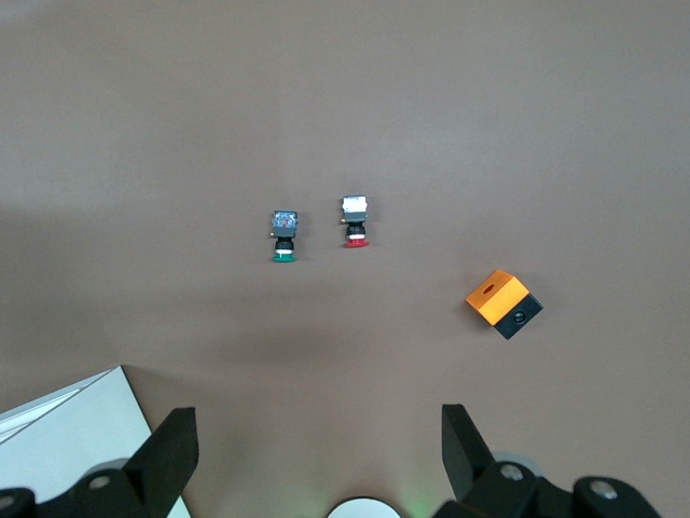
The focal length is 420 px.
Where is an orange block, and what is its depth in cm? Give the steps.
Location: (499, 294)
Endpoints: (480, 312), (515, 278)
Size in pixels = √((515 - 480)² + (312 - 278)²) = 49 px
Real size ≈ 6.9 cm
Depth = focal length · real size / size in pixels = 420 · 6.9 / 49 = 59.1 cm
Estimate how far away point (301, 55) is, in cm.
63.7
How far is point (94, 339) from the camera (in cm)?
70.0
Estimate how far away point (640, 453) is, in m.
0.709
